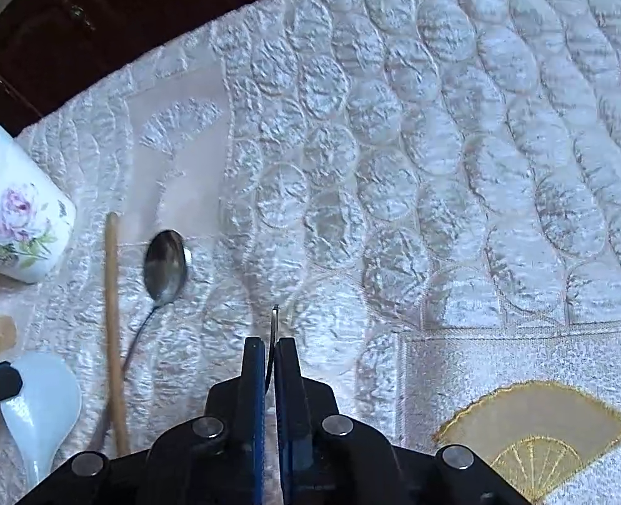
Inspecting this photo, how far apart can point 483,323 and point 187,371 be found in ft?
0.440

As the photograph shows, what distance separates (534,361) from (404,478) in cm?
7.8

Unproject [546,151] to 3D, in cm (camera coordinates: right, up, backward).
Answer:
(11.5, 4.7, -15.6)

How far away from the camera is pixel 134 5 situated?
679 mm

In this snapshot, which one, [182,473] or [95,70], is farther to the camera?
[95,70]

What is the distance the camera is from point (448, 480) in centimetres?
6.4

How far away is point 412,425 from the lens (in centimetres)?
12.6

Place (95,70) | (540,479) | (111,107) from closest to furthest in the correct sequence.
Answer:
(540,479) → (111,107) → (95,70)

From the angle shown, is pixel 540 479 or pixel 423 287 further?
pixel 423 287

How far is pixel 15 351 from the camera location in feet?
0.778

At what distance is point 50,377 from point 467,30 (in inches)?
12.41

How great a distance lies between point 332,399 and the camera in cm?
9.6

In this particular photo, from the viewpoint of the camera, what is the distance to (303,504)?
0.221 ft

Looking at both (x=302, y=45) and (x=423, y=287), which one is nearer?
(x=423, y=287)

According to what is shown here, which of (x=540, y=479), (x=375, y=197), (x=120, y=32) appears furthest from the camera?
(x=120, y=32)

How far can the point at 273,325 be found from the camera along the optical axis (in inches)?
6.22

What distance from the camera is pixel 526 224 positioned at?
0.147 m

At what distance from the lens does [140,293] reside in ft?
0.695

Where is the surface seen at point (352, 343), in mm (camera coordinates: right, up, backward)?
(17, -36, -151)

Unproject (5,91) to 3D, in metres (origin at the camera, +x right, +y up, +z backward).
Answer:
(-0.897, 0.497, -0.816)

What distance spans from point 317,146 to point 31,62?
1042 mm

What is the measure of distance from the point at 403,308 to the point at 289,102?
14.3 cm

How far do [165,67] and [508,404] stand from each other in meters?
0.301
